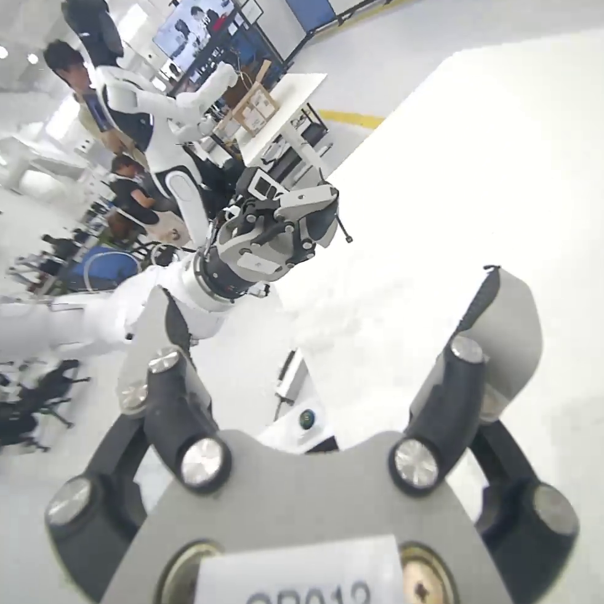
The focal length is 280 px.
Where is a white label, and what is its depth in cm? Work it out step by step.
Pixel: (356, 575)
Edge pixels: (199, 574), (401, 574)
Size in pixels = 401 - 199 = 202 px
Real size ≈ 3.2 cm
Distance from the camera = focal length * real size / size in pixels = 280 * 3.2 / 202 = 4.4 cm
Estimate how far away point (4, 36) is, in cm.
369.6
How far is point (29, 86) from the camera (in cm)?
407.0
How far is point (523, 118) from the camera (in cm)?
35.9
